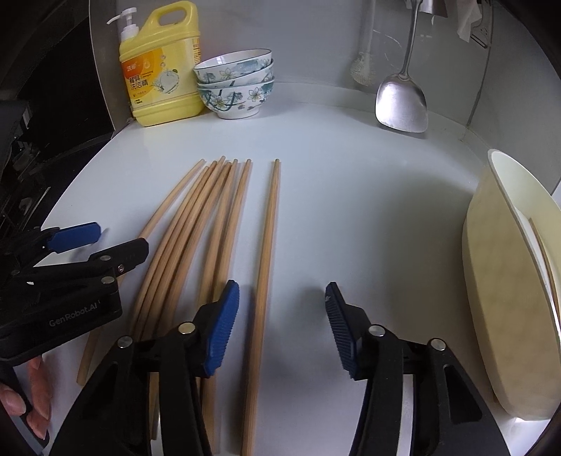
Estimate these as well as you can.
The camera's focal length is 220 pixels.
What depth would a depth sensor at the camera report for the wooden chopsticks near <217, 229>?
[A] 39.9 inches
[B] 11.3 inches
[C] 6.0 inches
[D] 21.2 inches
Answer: C
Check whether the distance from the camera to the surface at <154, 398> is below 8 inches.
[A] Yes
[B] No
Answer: A
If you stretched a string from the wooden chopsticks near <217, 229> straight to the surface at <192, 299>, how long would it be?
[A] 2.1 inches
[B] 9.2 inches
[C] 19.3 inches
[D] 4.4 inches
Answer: A
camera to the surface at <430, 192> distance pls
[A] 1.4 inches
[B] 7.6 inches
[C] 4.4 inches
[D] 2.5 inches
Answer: B
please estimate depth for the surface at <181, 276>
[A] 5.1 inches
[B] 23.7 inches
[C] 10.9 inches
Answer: A
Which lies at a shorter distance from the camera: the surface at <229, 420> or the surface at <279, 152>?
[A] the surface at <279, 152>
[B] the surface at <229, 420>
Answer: B
